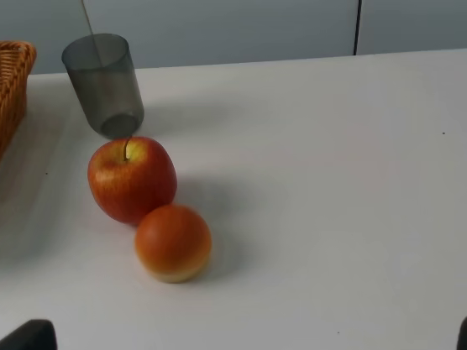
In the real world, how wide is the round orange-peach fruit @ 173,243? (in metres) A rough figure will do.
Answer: 0.06m
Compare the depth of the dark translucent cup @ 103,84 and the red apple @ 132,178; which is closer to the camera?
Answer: The red apple
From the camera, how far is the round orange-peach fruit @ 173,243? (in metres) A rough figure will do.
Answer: 0.41m
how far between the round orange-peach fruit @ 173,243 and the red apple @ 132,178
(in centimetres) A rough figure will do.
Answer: 7cm
